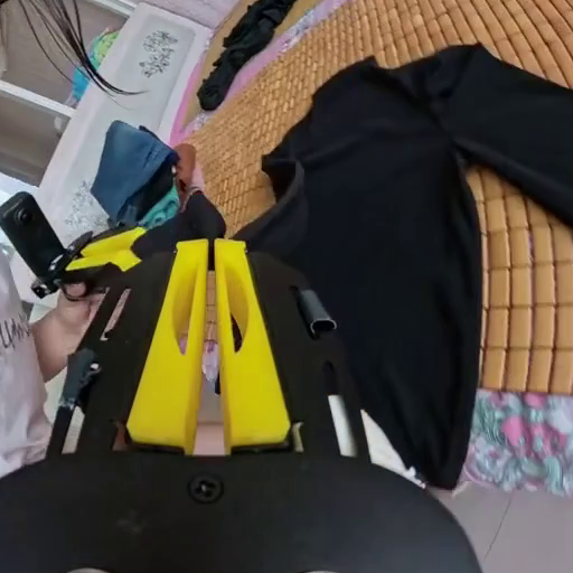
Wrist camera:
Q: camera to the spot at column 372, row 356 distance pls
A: 40.8 cm
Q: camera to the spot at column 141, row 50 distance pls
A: 129.8 cm
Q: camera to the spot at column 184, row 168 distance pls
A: 90.2 cm
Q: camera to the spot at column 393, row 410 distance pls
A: 36.9 cm
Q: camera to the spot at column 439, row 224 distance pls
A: 37.0 cm
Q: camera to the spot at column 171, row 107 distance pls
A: 143.4 cm
